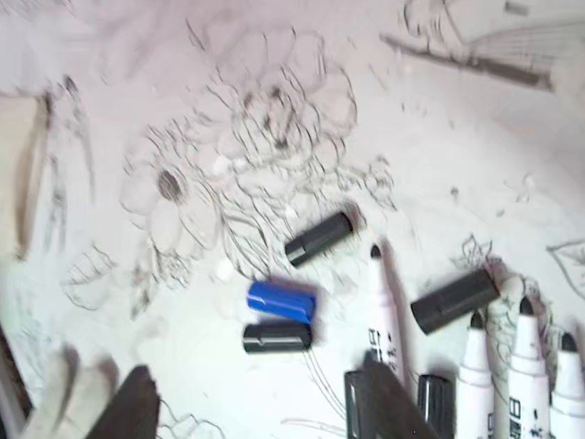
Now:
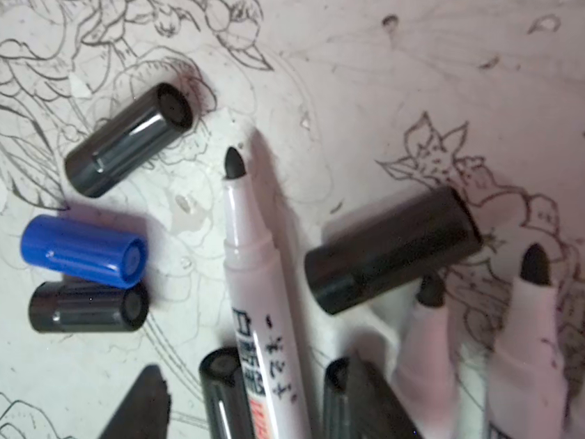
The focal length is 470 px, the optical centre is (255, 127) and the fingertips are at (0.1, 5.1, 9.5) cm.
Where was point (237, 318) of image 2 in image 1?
[371, 336]
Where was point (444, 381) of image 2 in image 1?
[485, 374]
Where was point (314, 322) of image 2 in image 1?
[414, 342]
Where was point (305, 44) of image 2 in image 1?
[413, 198]
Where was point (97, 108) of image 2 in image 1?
[298, 224]
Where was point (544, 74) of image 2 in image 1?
[525, 220]
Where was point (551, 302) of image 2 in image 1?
[535, 326]
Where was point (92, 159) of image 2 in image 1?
[298, 247]
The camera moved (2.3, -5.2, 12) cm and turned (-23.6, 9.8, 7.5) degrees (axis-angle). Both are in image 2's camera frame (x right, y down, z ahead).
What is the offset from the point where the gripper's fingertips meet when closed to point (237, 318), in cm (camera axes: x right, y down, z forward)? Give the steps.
Same point in image 1: (371, 336)
Lens distortion: small
With the camera's turn undone = (371, 336) rotated by (23.6, -9.8, -7.5) degrees = (293, 118)
Parallax in y = 118 - 318 = -200 px
Pixels from centre = 118 - 127 = -9 px
Depth = (focal length * move down - pixels from centre * move ahead) / parallax = (470 * (-5.2) - (-9) * 12) / (-200) = (-2444 - (-108)) / (-200) = -2336 / (-200) = 11.7 cm
Right of the camera ≈ -0.5 cm
Down from the camera ≈ 4.4 cm
From the fingertips = (right, down, depth) - fingertips = (-0.5, 4.4, 11.7) - (0.1, 5.1, 9.5) = (-0.6, -0.7, 2.2) cm
Between the fingers? no
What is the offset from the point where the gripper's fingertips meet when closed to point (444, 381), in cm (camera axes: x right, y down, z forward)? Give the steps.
Same point in image 1: (485, 374)
Lens distortion: small
With the camera's turn undone = (485, 374) rotated by (23.6, -9.8, -7.5) degrees = (388, 132)
Parallax in y = 132 - 381 = -249 px
Pixels from centre = 132 - 127 = 5 px
Depth = (focal length * move down - pixels from centre * move ahead) / parallax = (470 * (-5.2) - 5 * 12) / (-249) = (-2444 - 60) / (-249) = -2504 / (-249) = 10.1 cm
Right of the camera ≈ 4.0 cm
Down from the camera ≈ 5.2 cm
From the fingertips = (right, down, depth) - fingertips = (4.0, 5.2, 10.1) - (0.1, 5.1, 9.5) = (3.9, 0.1, 0.6) cm
Between the fingers? maybe
